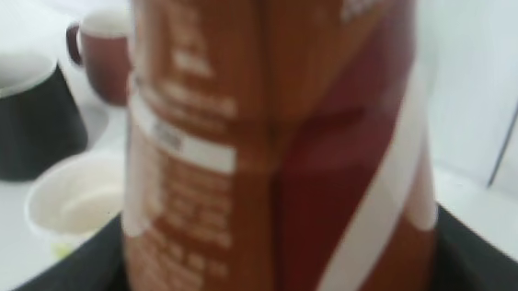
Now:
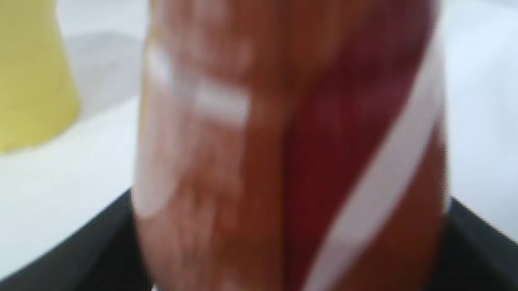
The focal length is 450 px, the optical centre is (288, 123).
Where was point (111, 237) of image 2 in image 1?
on the gripper
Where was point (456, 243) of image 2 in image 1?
on the gripper
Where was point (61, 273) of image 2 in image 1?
on the gripper
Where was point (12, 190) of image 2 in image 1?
out of view
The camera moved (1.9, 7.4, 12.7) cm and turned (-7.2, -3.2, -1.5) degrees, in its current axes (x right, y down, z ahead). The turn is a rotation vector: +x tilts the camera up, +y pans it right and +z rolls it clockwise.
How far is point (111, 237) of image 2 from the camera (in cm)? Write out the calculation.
Match in image 1: it moves with the camera, so can't triangulate
Depth by eye: about 9.2 cm
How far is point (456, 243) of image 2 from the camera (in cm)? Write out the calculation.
Match in image 1: it moves with the camera, so can't triangulate
Depth by eye: about 9.1 cm
